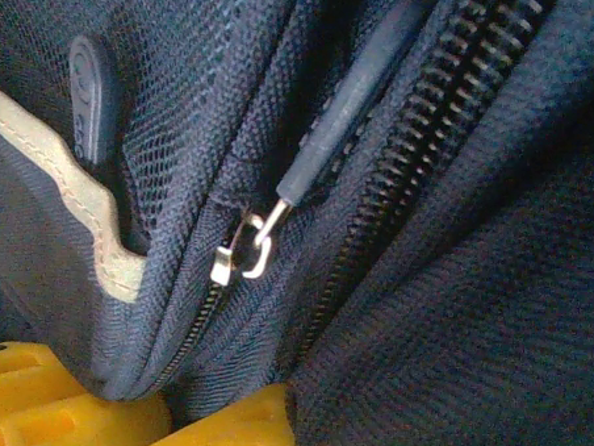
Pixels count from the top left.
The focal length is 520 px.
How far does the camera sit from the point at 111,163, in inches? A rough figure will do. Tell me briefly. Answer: The camera sees the point at 111,163 at a depth of 4 inches.
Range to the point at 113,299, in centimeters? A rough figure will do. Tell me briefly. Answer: From the viewpoint of this photo, the point at 113,299 is 10 centimeters away.
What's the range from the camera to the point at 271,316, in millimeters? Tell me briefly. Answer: The camera is separated from the point at 271,316 by 92 millimeters.
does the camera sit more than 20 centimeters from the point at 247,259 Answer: No.
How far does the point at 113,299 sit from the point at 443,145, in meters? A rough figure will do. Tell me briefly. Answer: The point at 113,299 lies at a distance from the point at 443,145 of about 0.07 meters.
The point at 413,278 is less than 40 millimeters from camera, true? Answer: No.
